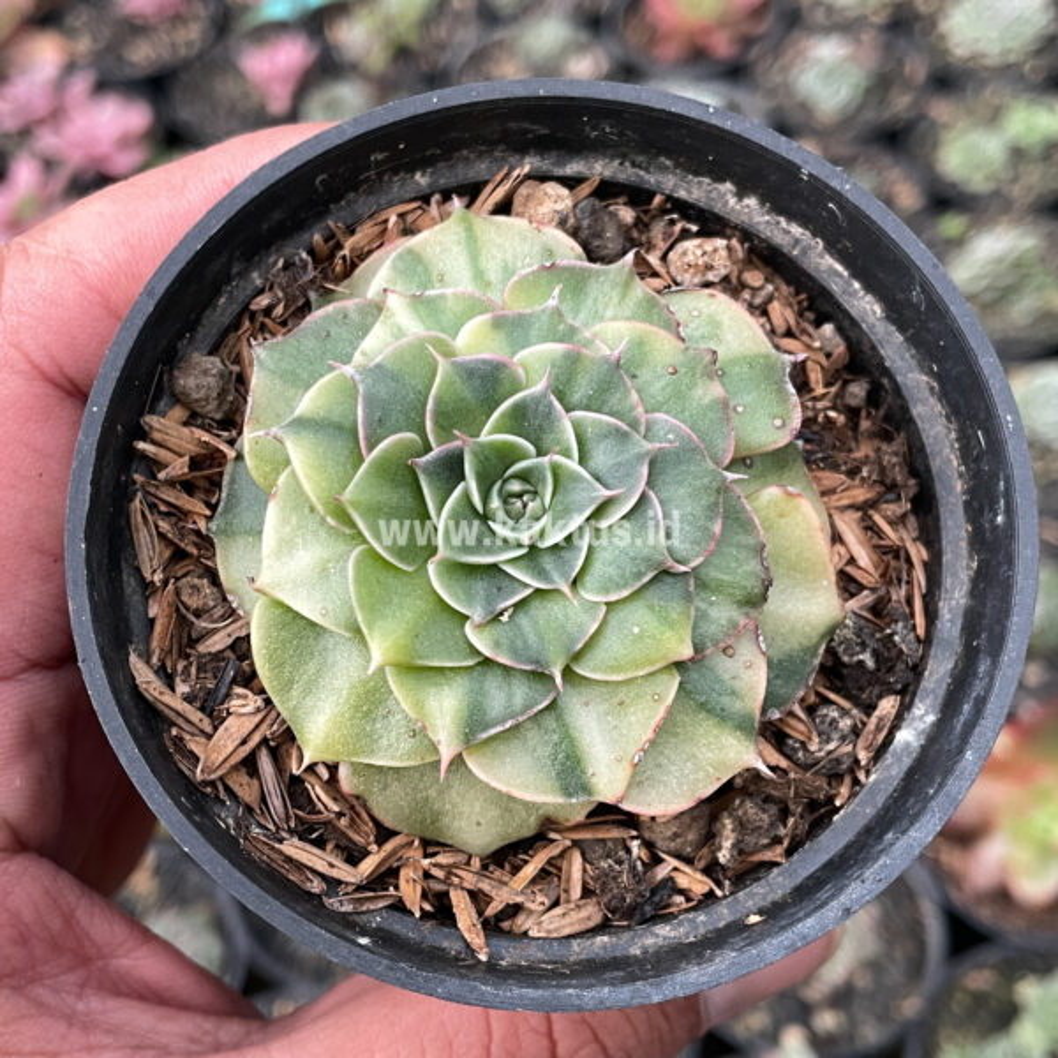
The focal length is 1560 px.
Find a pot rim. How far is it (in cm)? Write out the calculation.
Pixel: (616, 940)
Endpoints: (404, 101), (693, 990)
Size in the image = sqrt((693 - 404)^2 + (990 - 101)^2) = 935 px
Physical size ≈ 8.4 cm
Depth = focal length * physical size / size in the image = 1560 * 8.4 / 935 = 14.0 cm
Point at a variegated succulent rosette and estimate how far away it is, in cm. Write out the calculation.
Pixel: (524, 533)
Endpoints: (328, 300), (725, 776)
Size in the image = sqrt((725 - 328)^2 + (776 - 300)^2) = 620 px
Physical size ≈ 5.4 cm
Depth = focal length * physical size / size in the image = 1560 * 5.4 / 620 = 13.6 cm
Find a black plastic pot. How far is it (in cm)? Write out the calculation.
Pixel: (879, 335)
Endpoints: (180, 244), (991, 737)
Size in the image = sqrt((991 - 180)^2 + (737 - 244)^2) = 949 px
Physical size ≈ 9.0 cm
Depth = focal length * physical size / size in the image = 1560 * 9.0 / 949 = 14.8 cm
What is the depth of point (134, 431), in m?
0.151
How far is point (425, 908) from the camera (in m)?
0.146
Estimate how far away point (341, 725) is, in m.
0.137
